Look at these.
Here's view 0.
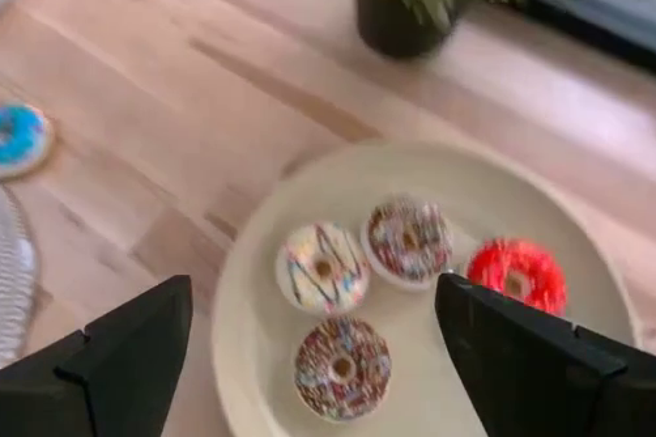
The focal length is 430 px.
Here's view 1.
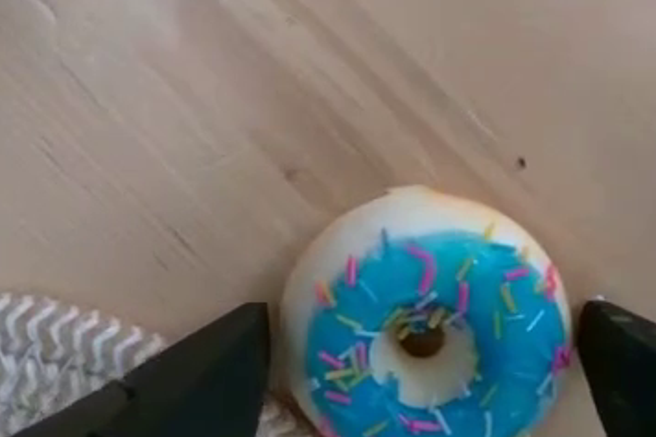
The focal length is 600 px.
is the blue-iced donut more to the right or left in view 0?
left
